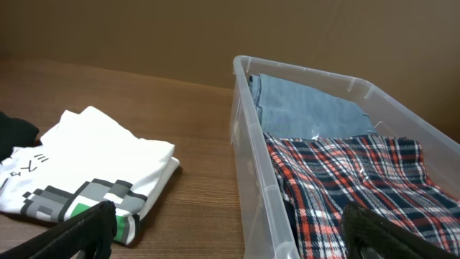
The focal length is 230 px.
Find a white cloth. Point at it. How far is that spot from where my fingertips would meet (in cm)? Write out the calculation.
Where the fingertips would meet: pixel (227, 213), depth: about 9.5 cm
White cloth: pixel (95, 165), depth: about 27.5 cm
Forward = object depth - fingertip depth = 27.5 - 9.5 = 18.0 cm
Right of the fingertips: about -15.9 cm
Down from the fingertips: about 0.7 cm
Total distance = sqrt(forward^2 + right^2 + down^2) = sqrt(18.0^2 + (-15.9)^2 + 0.7^2) = 24.0 cm
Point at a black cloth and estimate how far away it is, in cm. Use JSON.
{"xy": [18, 130], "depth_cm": 30.0}
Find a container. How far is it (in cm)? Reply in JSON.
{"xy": [356, 93], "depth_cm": 45.3}
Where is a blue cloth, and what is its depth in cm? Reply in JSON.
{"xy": [300, 114], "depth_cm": 37.4}
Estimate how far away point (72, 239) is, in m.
0.070
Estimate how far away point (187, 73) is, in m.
0.597
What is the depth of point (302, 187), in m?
0.201
